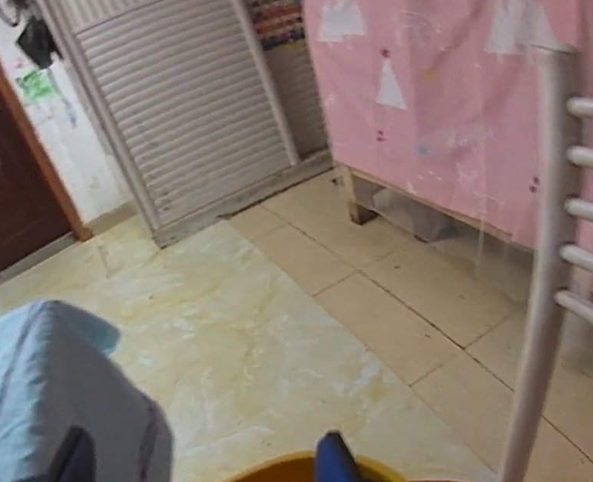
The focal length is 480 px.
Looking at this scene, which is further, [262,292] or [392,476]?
[262,292]

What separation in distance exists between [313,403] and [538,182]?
763mm

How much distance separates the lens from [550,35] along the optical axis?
843 millimetres

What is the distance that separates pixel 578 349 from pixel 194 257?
57.85 inches

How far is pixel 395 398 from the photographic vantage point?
1.09 m

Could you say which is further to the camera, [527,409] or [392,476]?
[527,409]

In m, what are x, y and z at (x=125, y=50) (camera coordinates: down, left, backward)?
(-0.792, 0.641, -1.723)

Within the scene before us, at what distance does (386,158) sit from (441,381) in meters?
0.69

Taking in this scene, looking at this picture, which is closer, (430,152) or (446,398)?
(446,398)

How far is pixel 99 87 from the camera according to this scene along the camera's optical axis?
1.72m

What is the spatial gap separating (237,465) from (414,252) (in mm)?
922

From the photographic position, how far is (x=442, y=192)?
4.248 feet

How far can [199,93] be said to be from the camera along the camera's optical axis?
1.94 m

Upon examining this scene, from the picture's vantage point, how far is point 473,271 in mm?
1399

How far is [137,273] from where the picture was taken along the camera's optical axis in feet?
6.38

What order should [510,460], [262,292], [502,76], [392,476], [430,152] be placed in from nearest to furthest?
[392,476] < [510,460] < [502,76] < [430,152] < [262,292]

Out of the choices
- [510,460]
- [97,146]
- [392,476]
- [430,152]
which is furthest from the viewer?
[97,146]

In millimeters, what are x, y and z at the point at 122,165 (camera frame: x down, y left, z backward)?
(-331, 704, -1873)

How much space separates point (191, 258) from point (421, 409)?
1196 mm

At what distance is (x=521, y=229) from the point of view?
1.06m

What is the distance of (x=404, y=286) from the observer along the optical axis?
1.45 metres

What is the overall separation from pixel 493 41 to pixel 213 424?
117.9 cm

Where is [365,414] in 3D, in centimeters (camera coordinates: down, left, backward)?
(40.1, -17.3, -107.0)
